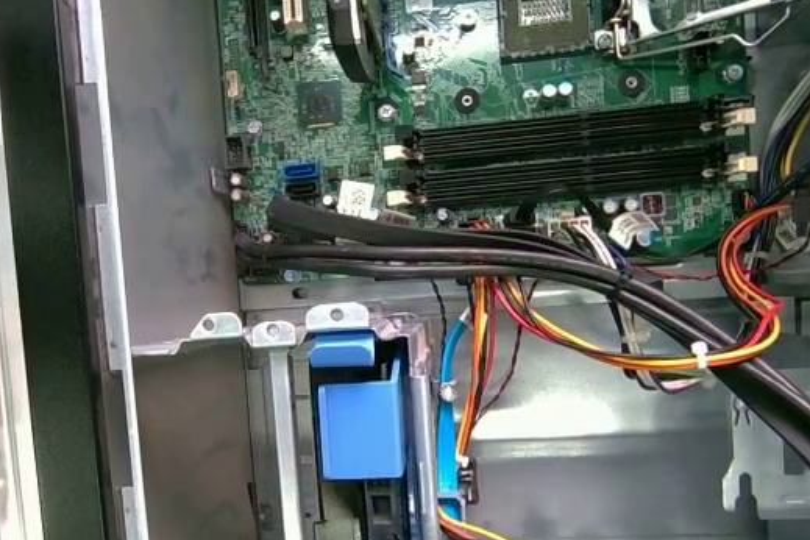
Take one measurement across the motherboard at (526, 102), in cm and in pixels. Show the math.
Real size ~ 24.2 cm
Endpoints: (225, 102), (749, 102)
Size in the image = 749 - 225 = 524 px
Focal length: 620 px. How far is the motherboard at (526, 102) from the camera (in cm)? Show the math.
Distance = focal length * real size / size in the image = 620 * 24.2 / 524 = 28.6 cm
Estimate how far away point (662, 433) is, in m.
0.304
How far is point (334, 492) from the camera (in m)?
0.172
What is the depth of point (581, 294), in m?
0.307
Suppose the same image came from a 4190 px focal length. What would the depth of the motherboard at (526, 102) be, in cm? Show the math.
Distance = focal length * real size / size in the image = 4190 * 24.2 / 524 = 193.5 cm
